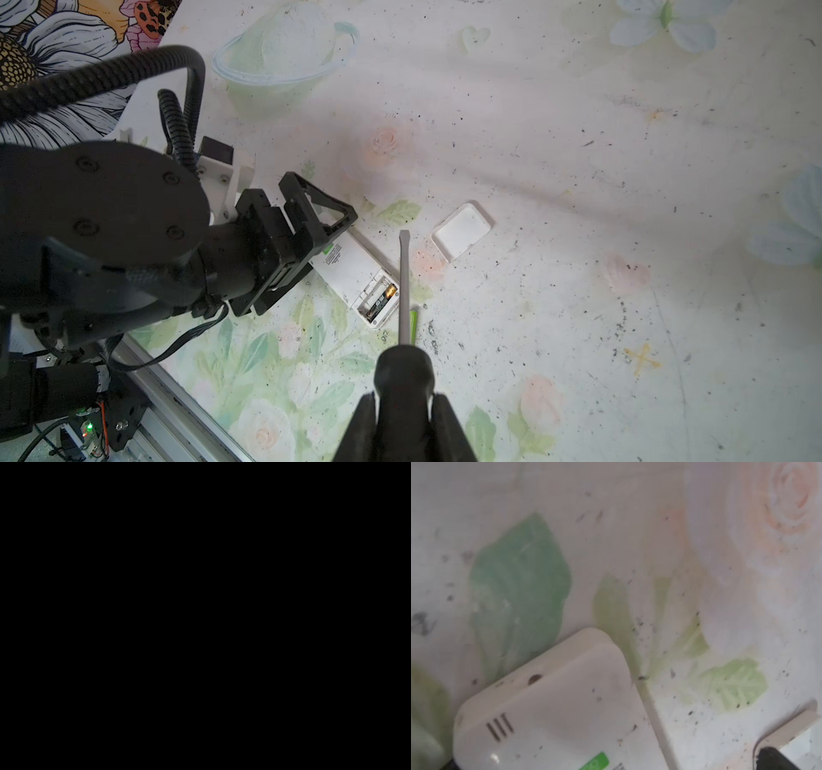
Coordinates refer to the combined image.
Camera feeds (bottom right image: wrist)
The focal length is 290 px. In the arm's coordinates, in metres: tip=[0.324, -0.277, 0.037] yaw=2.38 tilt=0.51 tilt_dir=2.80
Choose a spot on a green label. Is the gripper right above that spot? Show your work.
Green label: pixel (587, 766)
Spot straight below the gripper: (611, 760)
Offset right in the image ≈ -0.008 m
Offset up in the image ≈ 0.001 m
Image right, in the arm's axes = (cos(yaw), sin(yaw)) = (cos(2.38), sin(2.38)) = (-0.724, 0.690)
Image up, in the arm's axes = (-sin(yaw), cos(yaw)) = (-0.690, -0.724)
Move = offset right * image right + offset up * image up = -0.008 * (-0.724, 0.690) + 0.001 * (-0.690, -0.724) = (0.005, -0.006) m
Target = tip + move = (0.324, -0.277) + (0.005, -0.006) = (0.329, -0.283) m
Distance to move = sqrt(0.005^2 + (-0.006)^2) = 0.008 m
Lined up (within 0.02 m)? 0.008 < 0.02, so yes
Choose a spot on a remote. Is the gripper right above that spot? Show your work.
Remote: pixel (558, 711)
Spot straight below the gripper: (611, 760)
Offset right in the image ≈ -0.016 m
Offset up in the image ≈ 0.022 m
Image right, in the arm's axes = (cos(yaw), sin(yaw)) = (cos(2.38), sin(2.38)) = (-0.724, 0.690)
Image up, in the arm's axes = (-sin(yaw), cos(yaw)) = (-0.690, -0.724)
Move = offset right * image right + offset up * image up = -0.016 * (-0.724, 0.690) + 0.022 * (-0.690, -0.724) = (-0.004, -0.027) m
Target = tip + move = (0.324, -0.277) + (-0.004, -0.027) = (0.320, -0.304) m
Distance to move = sqrt((-0.004)^2 + (-0.027)^2) = 0.027 m
Lined up (within 0.02 m)? 0.027 >= 0.02, so no
